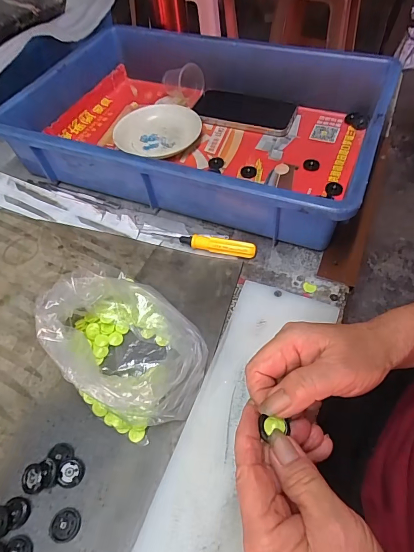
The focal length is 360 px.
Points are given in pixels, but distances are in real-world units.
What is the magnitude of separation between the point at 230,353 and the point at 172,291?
90mm

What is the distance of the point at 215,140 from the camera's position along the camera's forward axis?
496mm

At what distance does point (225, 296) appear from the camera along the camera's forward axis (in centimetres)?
35.3

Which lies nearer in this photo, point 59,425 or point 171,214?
point 59,425

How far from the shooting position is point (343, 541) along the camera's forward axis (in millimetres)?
165

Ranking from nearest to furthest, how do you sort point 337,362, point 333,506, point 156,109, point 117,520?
point 333,506, point 337,362, point 117,520, point 156,109

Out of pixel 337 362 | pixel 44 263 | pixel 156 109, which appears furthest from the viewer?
pixel 156 109

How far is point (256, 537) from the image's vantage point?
0.174 metres

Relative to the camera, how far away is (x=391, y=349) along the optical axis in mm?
235

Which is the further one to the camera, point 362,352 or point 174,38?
point 174,38

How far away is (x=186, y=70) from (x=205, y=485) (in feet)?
1.741

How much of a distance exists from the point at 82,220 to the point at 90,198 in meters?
0.034

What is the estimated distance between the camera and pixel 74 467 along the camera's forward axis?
0.270 meters

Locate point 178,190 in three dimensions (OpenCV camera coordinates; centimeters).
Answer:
(-2.9, -8.8, 37.7)

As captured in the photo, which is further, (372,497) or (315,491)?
(372,497)

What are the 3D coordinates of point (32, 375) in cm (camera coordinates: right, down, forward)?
(-15.5, 8.8, 32.2)

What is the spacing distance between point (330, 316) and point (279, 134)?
0.278m

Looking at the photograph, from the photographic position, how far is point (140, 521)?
0.808 ft

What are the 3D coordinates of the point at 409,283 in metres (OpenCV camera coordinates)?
(0.612, 0.024, 1.060)

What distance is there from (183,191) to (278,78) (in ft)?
0.872

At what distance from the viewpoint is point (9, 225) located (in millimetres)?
433

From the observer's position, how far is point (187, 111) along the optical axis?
0.508m

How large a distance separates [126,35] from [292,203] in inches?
16.72
